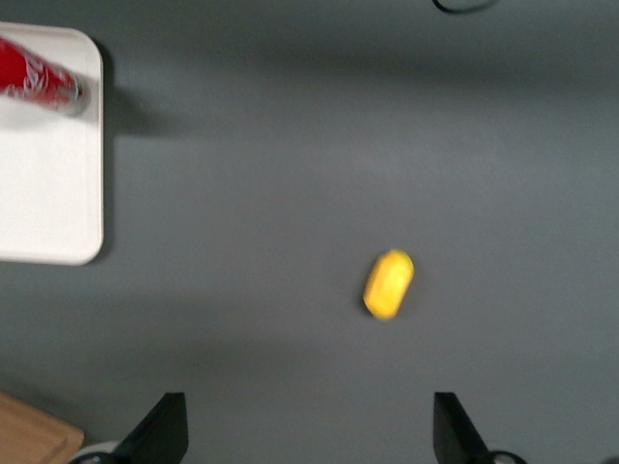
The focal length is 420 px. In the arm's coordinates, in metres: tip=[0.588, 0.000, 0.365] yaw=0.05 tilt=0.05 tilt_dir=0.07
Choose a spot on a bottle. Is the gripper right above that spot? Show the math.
Bottle: at (13, 72)
Going straight down, the gripper lands at: (310, 261)
Offset right in the picture ≈ -0.261 m
Offset up in the picture ≈ 0.194 m
Picture right, in the arm's axes = (cos(yaw), sin(yaw)) = (cos(0.05), sin(0.05)) = (0.999, 0.050)
Picture up, in the arm's axes = (-sin(yaw), cos(yaw)) = (-0.050, 0.999)
Move = offset right * picture right + offset up * picture up = -0.261 * (0.999, 0.050) + 0.194 * (-0.050, 0.999) = (-0.270, 0.181) m
Target = tip + move = (0.588, 0.000) + (-0.270, 0.181) = (0.318, 0.181) m
Distance to move = sqrt((-0.270)^2 + 0.181^2) = 0.325 m
Lined up (within 0.02 m)? 0.325 >= 0.02, so no
